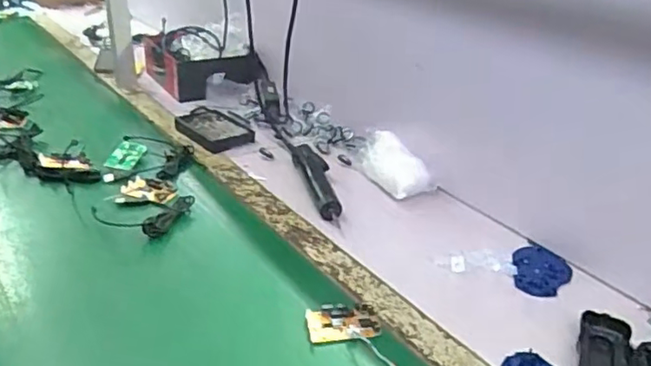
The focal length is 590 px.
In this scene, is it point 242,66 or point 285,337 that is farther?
point 242,66

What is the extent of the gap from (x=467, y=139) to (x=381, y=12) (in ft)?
1.002

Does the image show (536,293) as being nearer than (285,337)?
No

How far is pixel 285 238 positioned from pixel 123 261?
0.705 ft

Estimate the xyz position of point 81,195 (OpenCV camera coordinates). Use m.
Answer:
(-0.379, 0.020, 0.921)

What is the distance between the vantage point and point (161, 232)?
2.666ft

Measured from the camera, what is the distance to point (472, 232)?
2.780 feet

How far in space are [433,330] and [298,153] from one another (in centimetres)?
44.4

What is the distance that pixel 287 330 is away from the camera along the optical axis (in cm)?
65.5

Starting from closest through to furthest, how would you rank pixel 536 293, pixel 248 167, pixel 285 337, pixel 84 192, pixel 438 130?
1. pixel 285 337
2. pixel 536 293
3. pixel 84 192
4. pixel 248 167
5. pixel 438 130

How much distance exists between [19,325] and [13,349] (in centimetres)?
3.6

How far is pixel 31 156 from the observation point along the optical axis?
3.311 ft

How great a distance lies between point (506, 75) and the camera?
1.007m

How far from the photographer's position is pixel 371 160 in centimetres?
100.1

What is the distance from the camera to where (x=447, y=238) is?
2.732 ft

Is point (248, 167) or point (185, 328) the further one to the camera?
point (248, 167)

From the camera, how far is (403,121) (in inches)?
52.58

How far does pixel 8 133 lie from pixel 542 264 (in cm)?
97.0

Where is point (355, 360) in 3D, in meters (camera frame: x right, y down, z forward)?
(0.031, 0.183, 0.612)

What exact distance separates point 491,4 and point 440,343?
0.515 m

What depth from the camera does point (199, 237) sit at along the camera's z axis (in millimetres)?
827

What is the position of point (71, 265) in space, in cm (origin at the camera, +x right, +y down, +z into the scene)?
(-32.8, 10.7, 76.9)

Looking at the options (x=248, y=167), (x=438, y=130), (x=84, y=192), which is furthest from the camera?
(x=438, y=130)
